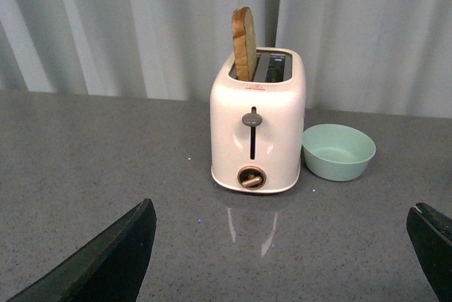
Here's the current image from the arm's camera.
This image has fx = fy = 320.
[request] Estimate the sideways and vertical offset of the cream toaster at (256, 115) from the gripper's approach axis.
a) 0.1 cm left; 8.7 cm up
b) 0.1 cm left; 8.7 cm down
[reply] b) 0.1 cm left; 8.7 cm down
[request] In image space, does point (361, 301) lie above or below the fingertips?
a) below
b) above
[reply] a) below
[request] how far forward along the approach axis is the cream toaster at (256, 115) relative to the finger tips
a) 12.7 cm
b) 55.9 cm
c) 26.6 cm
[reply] c) 26.6 cm
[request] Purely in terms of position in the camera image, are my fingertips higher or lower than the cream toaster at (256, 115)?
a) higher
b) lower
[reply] b) lower
